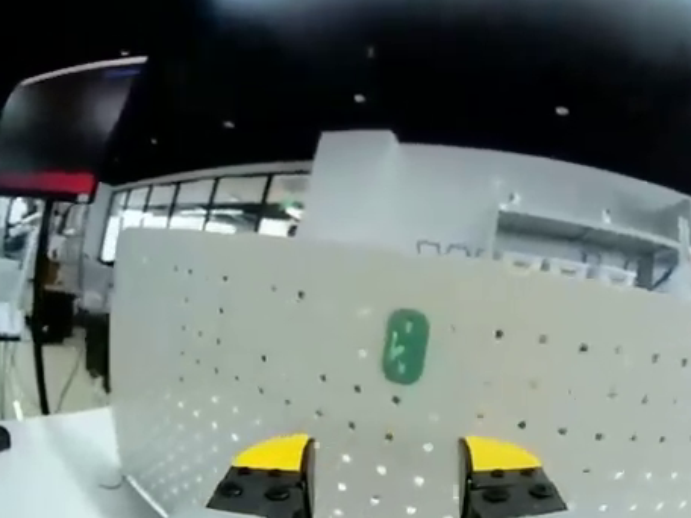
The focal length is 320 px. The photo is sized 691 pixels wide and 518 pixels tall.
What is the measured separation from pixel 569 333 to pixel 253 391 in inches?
8.63

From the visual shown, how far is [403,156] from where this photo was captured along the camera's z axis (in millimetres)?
2844

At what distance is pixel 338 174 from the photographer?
115.27 inches

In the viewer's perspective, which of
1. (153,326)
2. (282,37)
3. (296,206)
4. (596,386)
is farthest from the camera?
(296,206)

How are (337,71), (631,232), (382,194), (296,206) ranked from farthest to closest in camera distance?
(296,206) > (382,194) > (337,71) > (631,232)

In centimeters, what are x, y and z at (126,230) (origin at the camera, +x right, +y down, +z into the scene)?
(-29.3, -4.5, 35.6)

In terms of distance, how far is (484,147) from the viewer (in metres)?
2.636

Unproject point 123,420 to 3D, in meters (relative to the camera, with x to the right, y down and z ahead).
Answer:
(-0.316, 0.206, 0.323)

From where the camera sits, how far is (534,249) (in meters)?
2.215

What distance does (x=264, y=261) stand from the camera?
23.5 centimetres

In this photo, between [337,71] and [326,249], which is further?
[337,71]

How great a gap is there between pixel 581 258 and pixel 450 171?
1.351 metres

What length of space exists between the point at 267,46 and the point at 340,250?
2.543 metres

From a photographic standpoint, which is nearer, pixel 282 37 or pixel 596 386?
pixel 596 386

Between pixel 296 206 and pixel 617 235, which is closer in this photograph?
pixel 617 235

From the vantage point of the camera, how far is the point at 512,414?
0.482ft

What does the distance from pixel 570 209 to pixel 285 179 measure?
3.246m

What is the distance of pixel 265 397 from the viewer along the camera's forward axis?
0.219 meters

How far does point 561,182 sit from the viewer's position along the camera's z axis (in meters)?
2.286

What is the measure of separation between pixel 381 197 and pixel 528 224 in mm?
1268

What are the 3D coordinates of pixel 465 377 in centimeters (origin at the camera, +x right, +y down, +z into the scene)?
(6.7, 6.7, 16.2)

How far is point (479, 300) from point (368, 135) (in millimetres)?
3012

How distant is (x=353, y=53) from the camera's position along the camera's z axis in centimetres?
204.2
